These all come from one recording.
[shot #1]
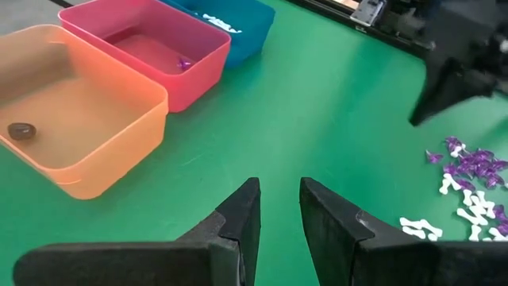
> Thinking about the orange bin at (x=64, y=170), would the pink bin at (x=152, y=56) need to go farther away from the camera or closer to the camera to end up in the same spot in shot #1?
closer
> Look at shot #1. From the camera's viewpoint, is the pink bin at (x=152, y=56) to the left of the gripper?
yes
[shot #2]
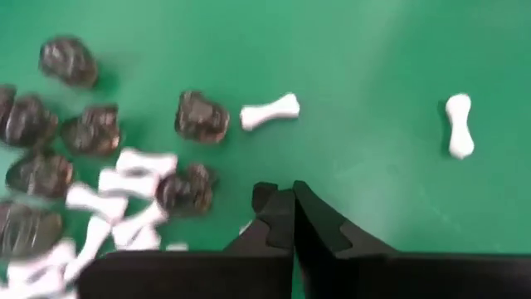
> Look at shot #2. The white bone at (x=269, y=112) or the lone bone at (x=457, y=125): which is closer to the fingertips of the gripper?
the white bone
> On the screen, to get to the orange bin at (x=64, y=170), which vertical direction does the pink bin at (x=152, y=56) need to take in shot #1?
down
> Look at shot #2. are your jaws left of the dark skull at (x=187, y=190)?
no
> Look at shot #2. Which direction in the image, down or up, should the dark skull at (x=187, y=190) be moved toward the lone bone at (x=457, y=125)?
up
